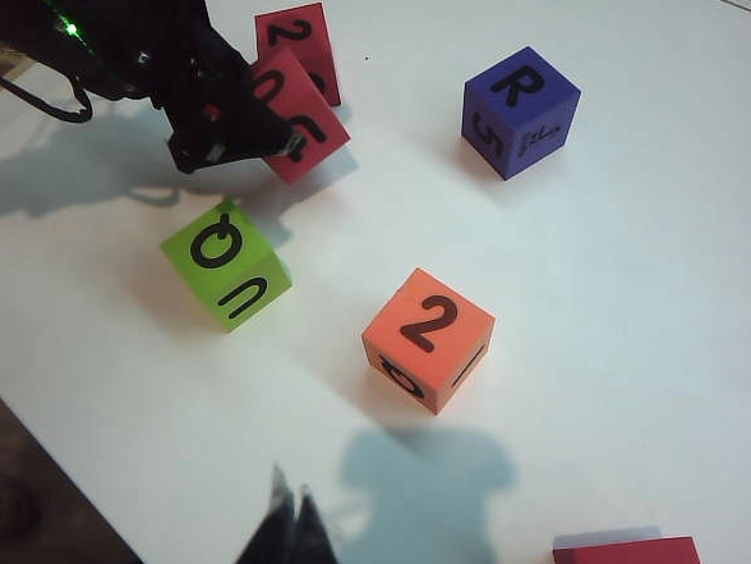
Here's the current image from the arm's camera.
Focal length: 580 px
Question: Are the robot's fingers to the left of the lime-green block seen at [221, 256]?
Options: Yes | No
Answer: No

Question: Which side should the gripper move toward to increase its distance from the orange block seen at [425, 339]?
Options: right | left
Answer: left

